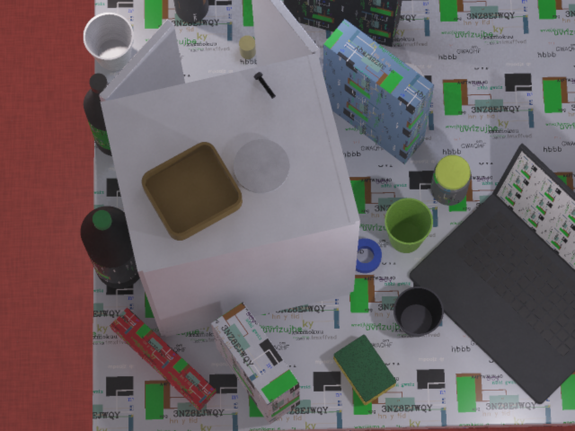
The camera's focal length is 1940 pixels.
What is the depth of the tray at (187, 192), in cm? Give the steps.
Actual size: about 13.1 cm
Opposite edges: (155, 211), (228, 170)
Size in pixels = sqrt((228 - 155)^2 + (211 - 170)^2) = 84 px
Distance = focal length * actual size / size in pixels = 1940 * 13.1 / 84 = 302.5 cm
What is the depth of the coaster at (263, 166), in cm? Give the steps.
Actual size: about 8.5 cm
Opposite edges: (234, 166), (288, 166)
Size in pixels = 288 - 234 = 54 px
Distance = focal length * actual size / size in pixels = 1940 * 8.5 / 54 = 305.4 cm
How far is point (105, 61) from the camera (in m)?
3.488
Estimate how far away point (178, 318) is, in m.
3.317
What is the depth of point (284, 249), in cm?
303.4
